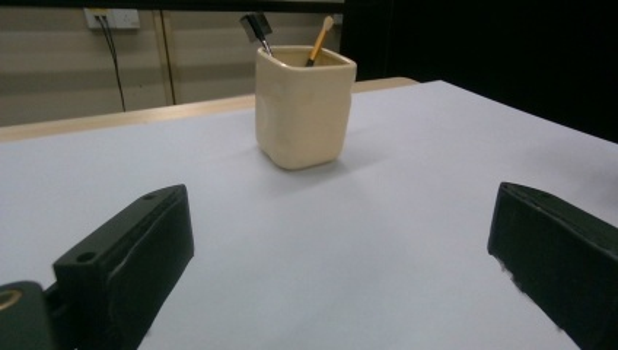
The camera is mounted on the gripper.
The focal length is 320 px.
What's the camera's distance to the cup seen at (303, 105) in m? 0.29m.
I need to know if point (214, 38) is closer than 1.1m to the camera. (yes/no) No.
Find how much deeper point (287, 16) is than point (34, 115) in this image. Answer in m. 0.43m.
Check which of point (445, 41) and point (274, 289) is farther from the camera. Point (445, 41).
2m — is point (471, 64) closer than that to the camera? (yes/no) Yes.
